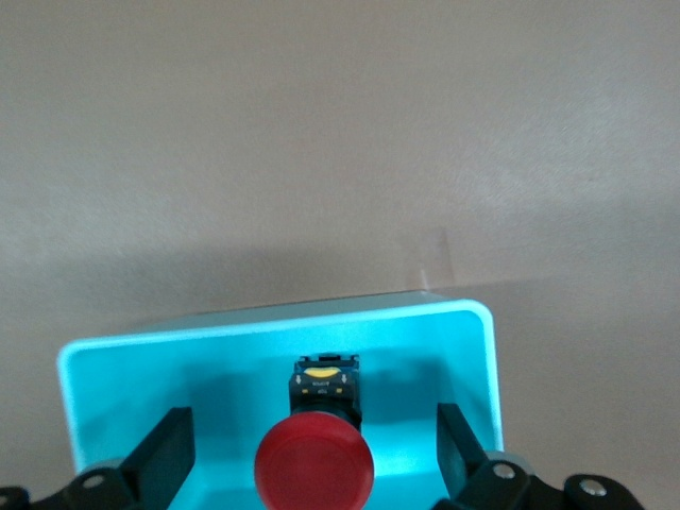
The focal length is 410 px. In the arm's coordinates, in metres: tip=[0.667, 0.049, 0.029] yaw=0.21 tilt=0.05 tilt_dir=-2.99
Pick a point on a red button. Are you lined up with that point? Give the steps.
Red button: at (312, 461)
Spot straight below the gripper: (317, 415)
Gap right in the image ≈ 0.004 m
Gap up in the image ≈ 0.005 m (measured in the arm's xy plane; from this camera angle, the point appears below the landing spot)
Image right, in the arm's axes = (cos(yaw), sin(yaw)) = (cos(0.21), sin(0.21)) = (0.978, 0.208)
Image up, in the arm's axes = (-sin(yaw), cos(yaw)) = (-0.208, 0.978)
Move = gap right * image right + gap up * image up = 0.004 * (0.978, 0.208) + 0.005 * (-0.208, 0.978) = (0.003, 0.006) m
New position = tip + move = (0.667, 0.049) + (0.003, 0.006) = (0.670, 0.055) m
Length of the move = sqrt(0.003^2 + 0.006^2) = 0.007 m
Lined up (within 0.02 m)? 0.007 < 0.02, so yes
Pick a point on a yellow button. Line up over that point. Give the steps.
Yellow button: at (315, 372)
Spot straight below the gripper: (317, 415)
Gap right in the image ≈ 0.002 m
Gap up in the image ≈ 0.023 m
Image right, in the arm's axes = (cos(yaw), sin(yaw)) = (cos(0.21), sin(0.21)) = (0.978, 0.208)
Image up, in the arm's axes = (-sin(yaw), cos(yaw)) = (-0.208, 0.978)
Move = gap right * image right + gap up * image up = 0.002 * (0.978, 0.208) + 0.023 * (-0.208, 0.978) = (-0.003, 0.023) m
New position = tip + move = (0.667, 0.049) + (-0.003, 0.023) = (0.664, 0.072) m
Length of the move = sqrt((-0.003)^2 + 0.023^2) = 0.023 m
Lined up to begin with (within 0.02 m)? 0.023 >= 0.02, so no
